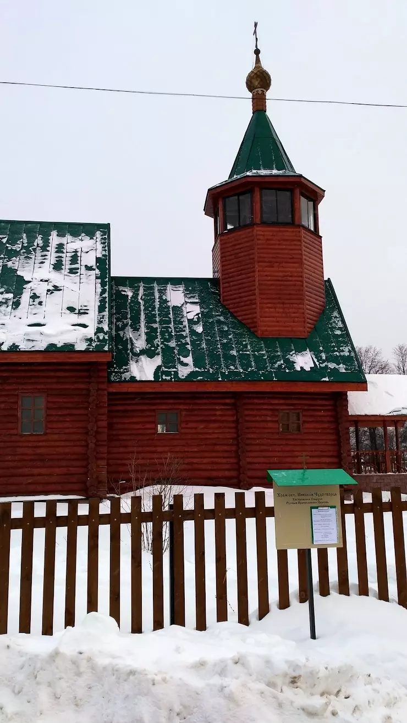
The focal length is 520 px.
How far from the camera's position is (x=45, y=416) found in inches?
495

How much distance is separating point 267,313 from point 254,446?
397 cm

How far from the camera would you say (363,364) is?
48656 millimetres

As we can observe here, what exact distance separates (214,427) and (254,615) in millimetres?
9168

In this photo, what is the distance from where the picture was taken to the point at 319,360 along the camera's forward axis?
14.5 metres

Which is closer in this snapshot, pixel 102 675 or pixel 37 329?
pixel 102 675

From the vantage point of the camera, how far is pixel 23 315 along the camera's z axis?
42.2 feet

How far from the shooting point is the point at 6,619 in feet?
14.7

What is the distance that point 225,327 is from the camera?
1546 centimetres

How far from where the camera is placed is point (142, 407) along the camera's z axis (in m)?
13.9

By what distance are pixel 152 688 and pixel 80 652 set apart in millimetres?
588

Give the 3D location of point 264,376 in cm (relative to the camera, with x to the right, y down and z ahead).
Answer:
(161, 40, 1374)

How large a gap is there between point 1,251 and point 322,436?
409 inches

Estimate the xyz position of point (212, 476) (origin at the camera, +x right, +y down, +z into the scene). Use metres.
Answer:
(0.24, 3.02, 13.79)

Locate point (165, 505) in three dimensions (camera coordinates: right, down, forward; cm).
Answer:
(-78, 293, 1064)

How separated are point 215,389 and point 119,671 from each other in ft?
33.1

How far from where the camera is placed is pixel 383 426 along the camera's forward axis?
16844mm

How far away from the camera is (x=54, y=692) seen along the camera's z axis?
136 inches

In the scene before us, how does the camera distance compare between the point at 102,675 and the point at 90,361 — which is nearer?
the point at 102,675

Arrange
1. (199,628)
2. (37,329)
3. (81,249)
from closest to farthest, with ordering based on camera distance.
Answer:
(199,628) < (37,329) < (81,249)

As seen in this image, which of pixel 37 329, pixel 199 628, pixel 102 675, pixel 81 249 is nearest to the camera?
pixel 102 675

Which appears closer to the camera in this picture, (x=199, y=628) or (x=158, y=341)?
(x=199, y=628)

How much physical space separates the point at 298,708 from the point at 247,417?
425 inches
